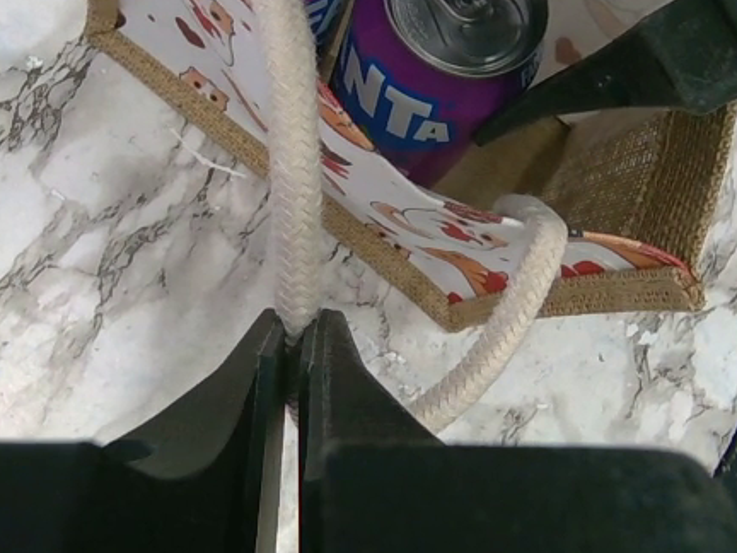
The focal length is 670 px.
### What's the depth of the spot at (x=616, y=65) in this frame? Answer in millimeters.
~158 mm

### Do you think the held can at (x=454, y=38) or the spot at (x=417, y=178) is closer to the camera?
The held can at (x=454, y=38)

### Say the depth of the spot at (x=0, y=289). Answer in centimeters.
~26.6 cm

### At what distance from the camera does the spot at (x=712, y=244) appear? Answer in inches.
~15.1 in

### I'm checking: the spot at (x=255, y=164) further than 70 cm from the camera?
No

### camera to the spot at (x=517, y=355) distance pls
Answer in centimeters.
~33.8 cm

